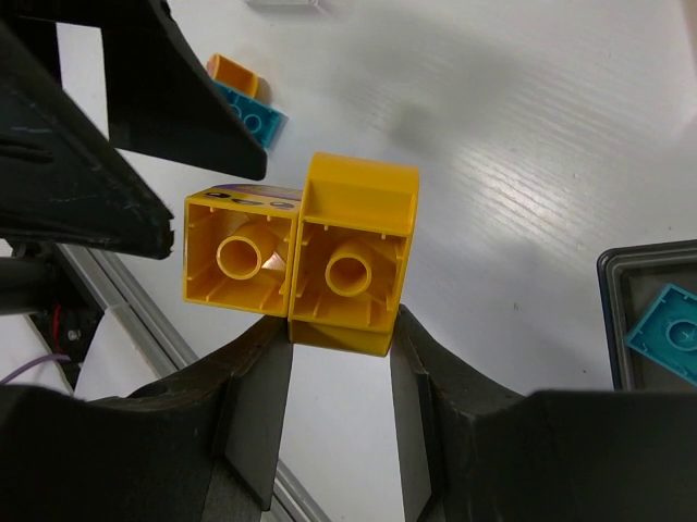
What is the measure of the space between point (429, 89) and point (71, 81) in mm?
446

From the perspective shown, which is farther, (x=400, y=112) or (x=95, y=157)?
(x=400, y=112)

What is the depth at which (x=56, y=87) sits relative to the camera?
10.7 centimetres

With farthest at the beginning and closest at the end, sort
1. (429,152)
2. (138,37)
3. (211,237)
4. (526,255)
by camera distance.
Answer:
(429,152) > (526,255) > (138,37) > (211,237)

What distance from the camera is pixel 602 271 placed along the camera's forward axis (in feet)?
0.513

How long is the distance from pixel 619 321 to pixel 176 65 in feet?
0.676

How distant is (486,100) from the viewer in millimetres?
242

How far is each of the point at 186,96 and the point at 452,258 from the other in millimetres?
162

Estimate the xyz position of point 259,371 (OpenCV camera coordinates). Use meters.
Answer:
(-0.022, 0.025, 0.094)

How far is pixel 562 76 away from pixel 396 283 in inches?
6.78

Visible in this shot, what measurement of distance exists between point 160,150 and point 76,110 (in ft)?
0.297

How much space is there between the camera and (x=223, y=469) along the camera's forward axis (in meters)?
0.072

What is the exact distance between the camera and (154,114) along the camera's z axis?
19.0cm

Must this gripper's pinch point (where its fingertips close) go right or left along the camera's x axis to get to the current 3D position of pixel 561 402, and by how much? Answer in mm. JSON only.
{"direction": "right", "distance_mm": 22}

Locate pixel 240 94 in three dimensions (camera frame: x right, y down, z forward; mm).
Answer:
(-81, -113, 293)

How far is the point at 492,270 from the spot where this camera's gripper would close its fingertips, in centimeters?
12.1

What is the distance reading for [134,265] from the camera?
0.414 metres

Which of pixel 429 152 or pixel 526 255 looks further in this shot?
pixel 429 152

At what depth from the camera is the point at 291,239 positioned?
0.119 metres

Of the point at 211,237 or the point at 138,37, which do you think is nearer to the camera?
the point at 211,237

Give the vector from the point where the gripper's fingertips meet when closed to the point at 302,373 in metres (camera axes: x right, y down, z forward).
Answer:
(-0.034, 0.064, 0.157)

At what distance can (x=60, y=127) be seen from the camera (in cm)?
10.5

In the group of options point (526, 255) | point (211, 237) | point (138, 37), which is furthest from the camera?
point (526, 255)

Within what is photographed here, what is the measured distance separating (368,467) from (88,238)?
228mm

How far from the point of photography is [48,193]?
11.2cm

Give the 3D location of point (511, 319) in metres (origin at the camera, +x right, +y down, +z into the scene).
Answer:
(0.084, 0.034, 0.233)

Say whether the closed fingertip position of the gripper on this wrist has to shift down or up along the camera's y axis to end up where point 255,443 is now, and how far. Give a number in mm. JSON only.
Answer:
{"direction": "down", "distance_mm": 21}
